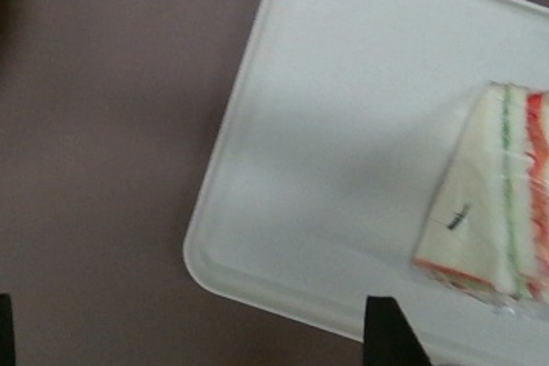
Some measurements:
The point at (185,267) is 0 mm above the table.
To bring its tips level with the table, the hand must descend 265 mm.
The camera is 414 mm above the table.
